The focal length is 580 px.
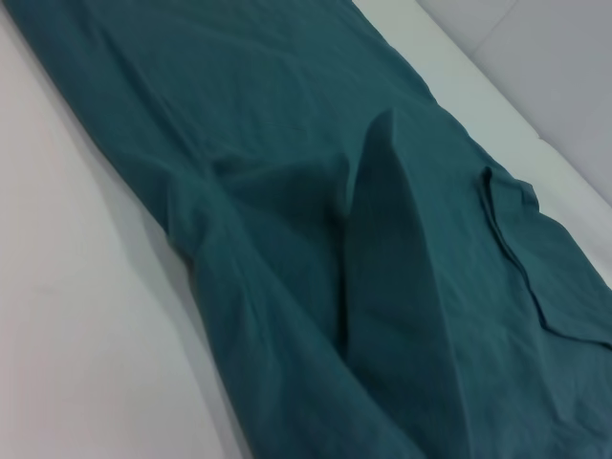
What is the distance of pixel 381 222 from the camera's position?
1.001ft

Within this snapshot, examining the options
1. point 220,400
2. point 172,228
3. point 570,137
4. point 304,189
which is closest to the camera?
point 220,400

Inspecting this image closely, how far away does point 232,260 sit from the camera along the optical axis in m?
0.272

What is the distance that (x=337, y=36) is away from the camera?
62.5 centimetres

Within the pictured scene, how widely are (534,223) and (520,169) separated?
0.555 feet

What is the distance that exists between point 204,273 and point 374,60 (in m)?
0.452

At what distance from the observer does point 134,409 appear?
20.5cm

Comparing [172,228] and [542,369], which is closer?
[172,228]

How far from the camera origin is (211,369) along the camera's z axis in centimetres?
23.7

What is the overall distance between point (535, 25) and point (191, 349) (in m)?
0.889

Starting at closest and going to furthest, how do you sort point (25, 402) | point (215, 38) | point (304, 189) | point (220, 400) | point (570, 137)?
point (25, 402), point (220, 400), point (304, 189), point (215, 38), point (570, 137)

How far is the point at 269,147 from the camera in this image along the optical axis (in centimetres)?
37.7

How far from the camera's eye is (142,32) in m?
0.383

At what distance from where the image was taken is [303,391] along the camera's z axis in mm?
237

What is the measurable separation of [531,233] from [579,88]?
0.458m

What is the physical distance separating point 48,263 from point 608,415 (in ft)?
1.168

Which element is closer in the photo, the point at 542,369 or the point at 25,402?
the point at 25,402

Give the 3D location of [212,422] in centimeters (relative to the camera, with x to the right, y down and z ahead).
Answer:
(-3.3, 7.1, 22.0)

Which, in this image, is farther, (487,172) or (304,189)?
(487,172)

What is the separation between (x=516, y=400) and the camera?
1.115 ft

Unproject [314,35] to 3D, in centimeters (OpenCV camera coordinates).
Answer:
(1.4, -19.7, 58.1)

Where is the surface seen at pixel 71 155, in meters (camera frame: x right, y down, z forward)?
(-0.106, -0.036, 0.271)

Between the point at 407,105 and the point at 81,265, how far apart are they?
1.439ft
